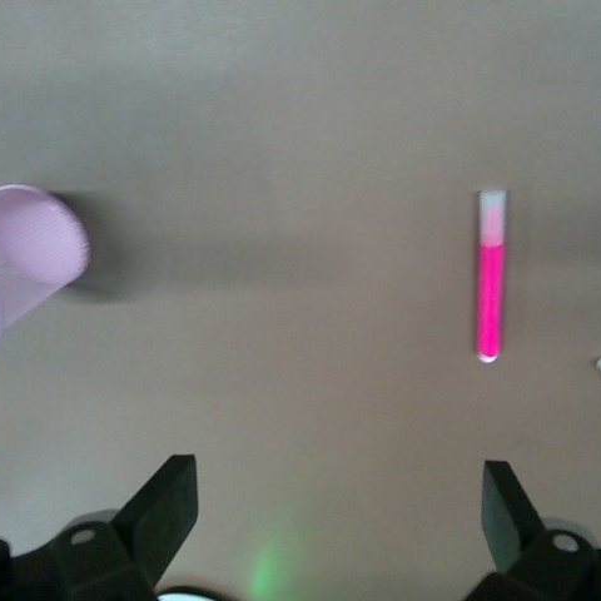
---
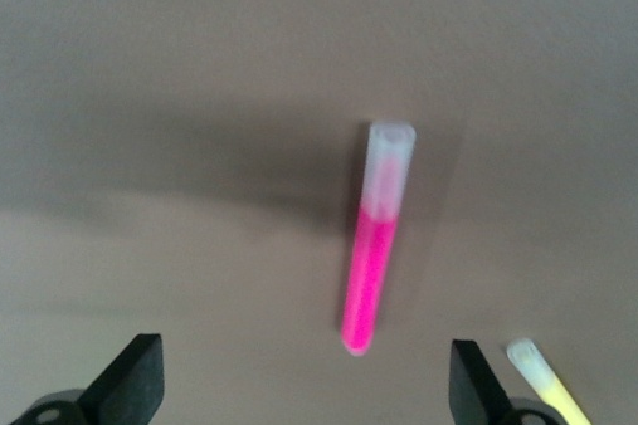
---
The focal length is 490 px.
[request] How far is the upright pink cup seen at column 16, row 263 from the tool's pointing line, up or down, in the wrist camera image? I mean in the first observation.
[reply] Up 3.0 in.
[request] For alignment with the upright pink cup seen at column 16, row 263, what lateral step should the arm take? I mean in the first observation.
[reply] Left 8.5 in.
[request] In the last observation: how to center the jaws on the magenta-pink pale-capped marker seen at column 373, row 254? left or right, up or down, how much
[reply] Right 1.0 in, then up 1.2 in.
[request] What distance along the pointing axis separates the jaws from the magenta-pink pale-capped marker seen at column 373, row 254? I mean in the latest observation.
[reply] 1.6 in.
